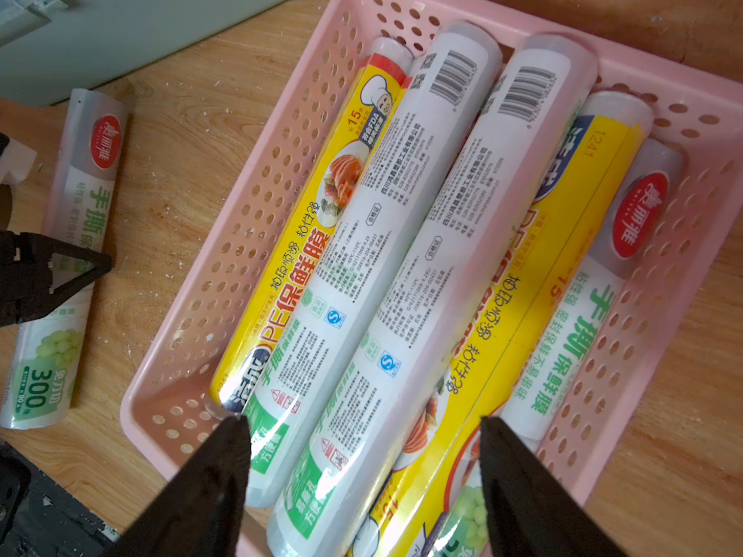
Measured along the approach axis, the fingertips are short of the pink basket at pixel (716, 116) by 12.7cm.
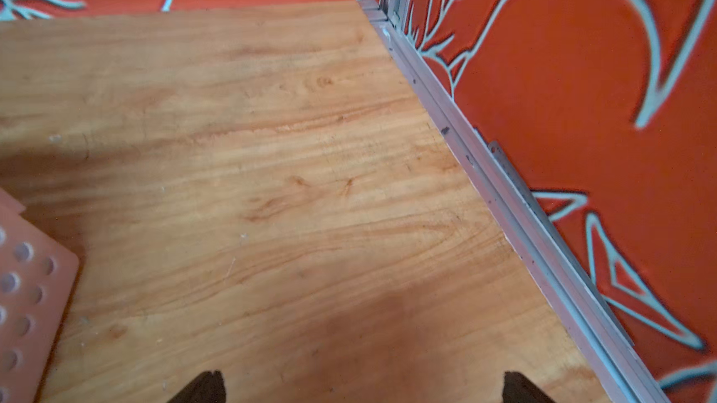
Measured along the approach axis, the fingertips are short of the pink perforated plastic basket at pixel (35, 296) by 5.0cm.
